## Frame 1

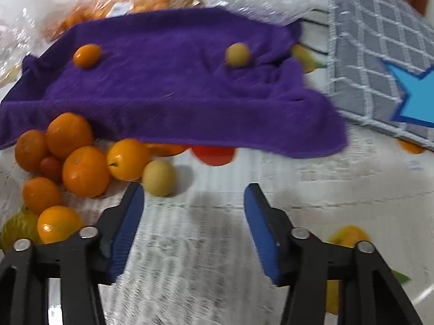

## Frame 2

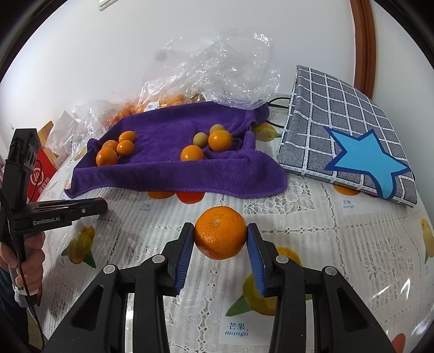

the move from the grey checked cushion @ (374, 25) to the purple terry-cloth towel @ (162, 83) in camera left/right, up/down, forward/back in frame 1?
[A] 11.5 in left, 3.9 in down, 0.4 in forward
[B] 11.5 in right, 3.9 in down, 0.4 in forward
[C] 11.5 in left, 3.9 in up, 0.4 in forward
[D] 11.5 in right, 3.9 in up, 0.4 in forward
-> [A] 11.5 in left, 3.9 in down, 0.4 in forward
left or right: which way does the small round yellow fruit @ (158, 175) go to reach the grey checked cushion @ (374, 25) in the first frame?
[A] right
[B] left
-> [A] right
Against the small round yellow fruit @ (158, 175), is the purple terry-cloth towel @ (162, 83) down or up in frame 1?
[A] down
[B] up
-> [B] up
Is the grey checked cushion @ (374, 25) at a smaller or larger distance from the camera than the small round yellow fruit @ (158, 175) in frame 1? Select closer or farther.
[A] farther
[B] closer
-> [A] farther
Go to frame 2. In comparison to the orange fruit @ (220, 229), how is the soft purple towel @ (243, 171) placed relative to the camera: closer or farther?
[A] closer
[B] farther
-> [B] farther
